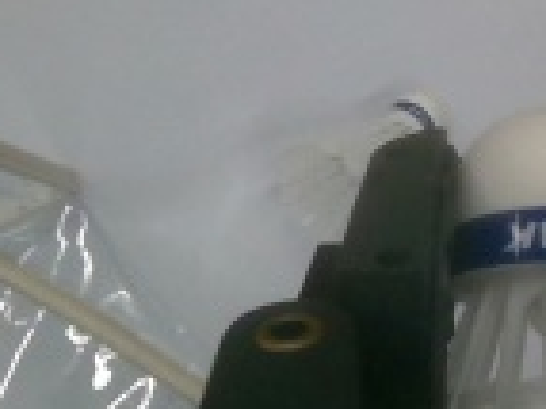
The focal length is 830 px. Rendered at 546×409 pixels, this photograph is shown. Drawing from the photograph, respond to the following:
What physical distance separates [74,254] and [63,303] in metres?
0.214

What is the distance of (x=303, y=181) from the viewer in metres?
0.384

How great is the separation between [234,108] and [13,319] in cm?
12.4

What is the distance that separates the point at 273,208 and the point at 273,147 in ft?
0.094

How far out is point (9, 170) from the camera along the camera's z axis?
0.371 m

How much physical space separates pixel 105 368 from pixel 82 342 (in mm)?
14

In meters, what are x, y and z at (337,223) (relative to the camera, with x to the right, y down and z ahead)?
(0.030, 0.009, 0.379)

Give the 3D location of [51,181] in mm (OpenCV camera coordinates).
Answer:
(-88, -10, 373)

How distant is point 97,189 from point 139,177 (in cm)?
1.7

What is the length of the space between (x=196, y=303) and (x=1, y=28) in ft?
0.486

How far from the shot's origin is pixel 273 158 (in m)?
0.386

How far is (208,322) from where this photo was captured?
0.367 m

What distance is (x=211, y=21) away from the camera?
401 millimetres

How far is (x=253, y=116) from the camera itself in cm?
39.1

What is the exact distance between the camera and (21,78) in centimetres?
38.9

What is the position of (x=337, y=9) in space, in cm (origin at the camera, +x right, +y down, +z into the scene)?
(3.2, -9.6, 40.8)

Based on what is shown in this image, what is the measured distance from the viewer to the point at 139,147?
0.384 m

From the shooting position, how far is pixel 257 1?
405 millimetres
